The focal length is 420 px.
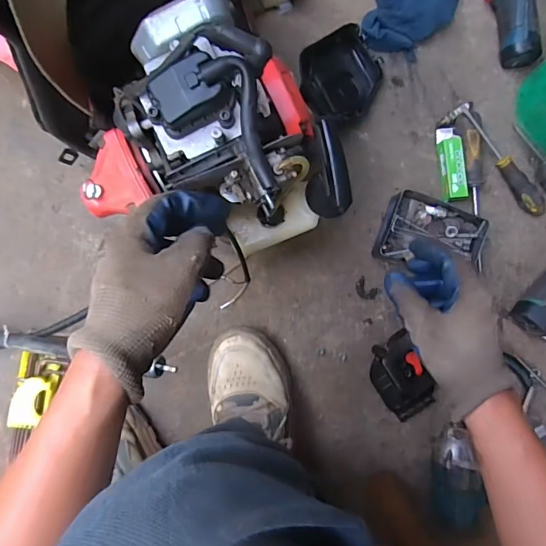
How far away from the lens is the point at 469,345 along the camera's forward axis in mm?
333

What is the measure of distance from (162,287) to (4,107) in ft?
1.685

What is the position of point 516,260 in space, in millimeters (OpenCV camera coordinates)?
(355, -18, 612)

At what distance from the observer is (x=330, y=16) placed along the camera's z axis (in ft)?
2.008

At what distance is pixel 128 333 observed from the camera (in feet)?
0.838

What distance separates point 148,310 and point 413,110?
529mm

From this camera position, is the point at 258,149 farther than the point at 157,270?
Yes

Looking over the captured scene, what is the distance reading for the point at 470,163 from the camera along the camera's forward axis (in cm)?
59.3

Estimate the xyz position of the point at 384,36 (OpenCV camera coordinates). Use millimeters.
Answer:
(157, -331, 589)

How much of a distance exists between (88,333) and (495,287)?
1.843ft

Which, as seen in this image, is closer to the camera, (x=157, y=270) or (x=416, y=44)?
(x=157, y=270)

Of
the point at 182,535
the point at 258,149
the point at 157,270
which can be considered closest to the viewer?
the point at 182,535

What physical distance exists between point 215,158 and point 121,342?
0.540 feet

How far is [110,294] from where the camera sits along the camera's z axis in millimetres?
260

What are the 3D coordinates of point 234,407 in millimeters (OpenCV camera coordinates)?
(-48, 166, 517)

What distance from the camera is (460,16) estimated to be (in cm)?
61.6

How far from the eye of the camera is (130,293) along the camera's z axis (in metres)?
0.259

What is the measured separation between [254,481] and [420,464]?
0.499 m

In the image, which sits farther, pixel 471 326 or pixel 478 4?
pixel 478 4

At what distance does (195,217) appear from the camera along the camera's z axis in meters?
0.321

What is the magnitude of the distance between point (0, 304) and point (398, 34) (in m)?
0.674

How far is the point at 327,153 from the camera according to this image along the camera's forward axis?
1.227ft

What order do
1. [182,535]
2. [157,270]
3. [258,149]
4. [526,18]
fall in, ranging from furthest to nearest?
[526,18], [258,149], [157,270], [182,535]
